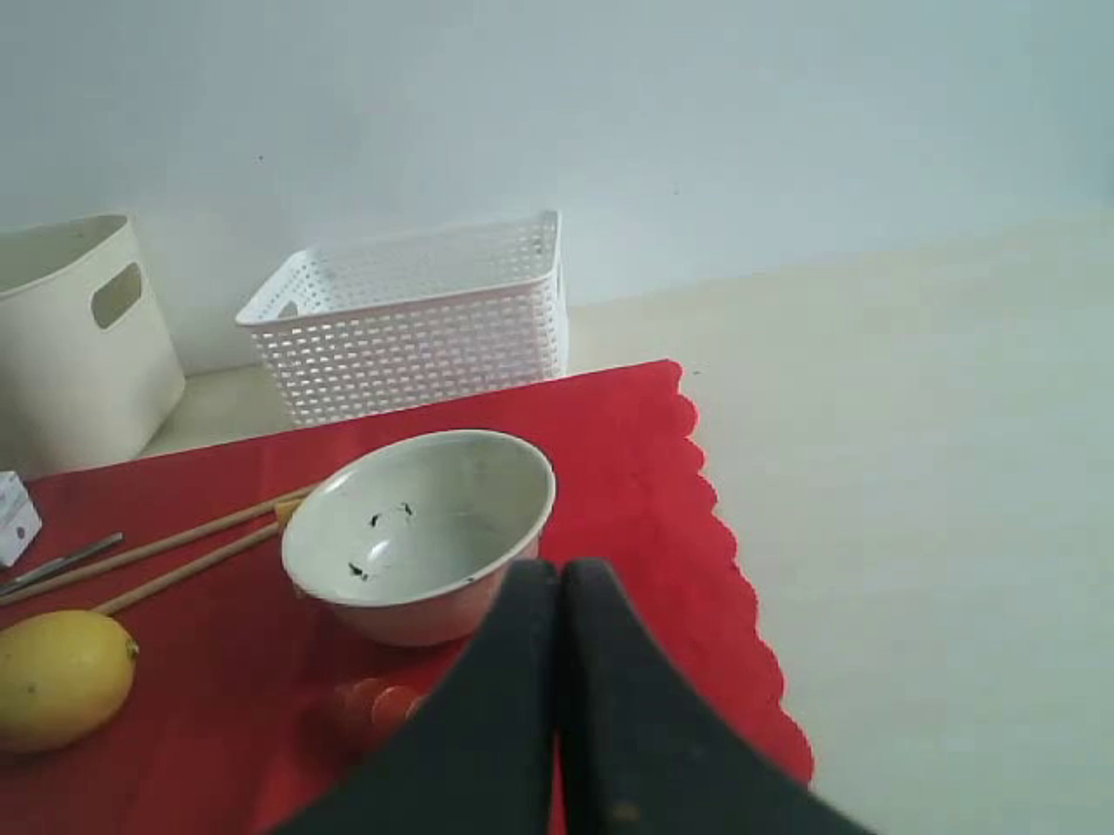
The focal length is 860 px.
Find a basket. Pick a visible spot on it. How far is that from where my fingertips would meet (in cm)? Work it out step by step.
Where the fingertips would meet: at (564, 624), depth: about 12.0 cm
Basket: at (408, 320), depth: about 54.5 cm
Ahead = object depth - fingertip depth = 54.5 - 12.0 = 42.5 cm
Right of the fingertips: about -9.4 cm
Down from the fingertips: about -7.4 cm
Distance = sqrt(ahead^2 + right^2 + down^2) = sqrt(42.5^2 + (-9.4)^2 + (-7.4)^2) = 44.2 cm
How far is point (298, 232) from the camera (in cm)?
67.2
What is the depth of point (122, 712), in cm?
39.2
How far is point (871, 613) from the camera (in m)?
0.367
